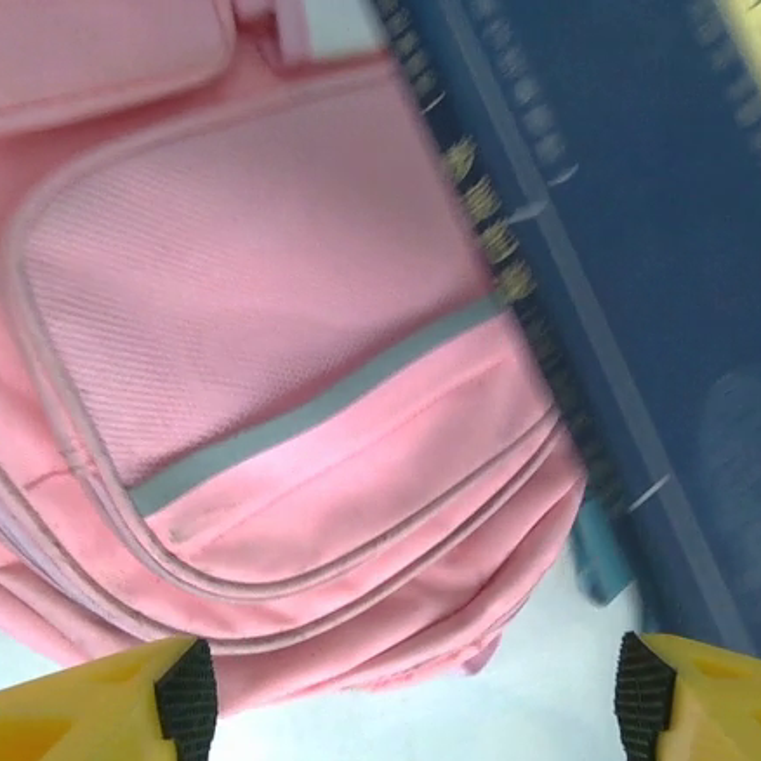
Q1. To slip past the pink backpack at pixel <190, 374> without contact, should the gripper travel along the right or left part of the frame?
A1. right

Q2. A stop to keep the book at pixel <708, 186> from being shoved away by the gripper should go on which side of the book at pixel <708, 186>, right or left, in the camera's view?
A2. right

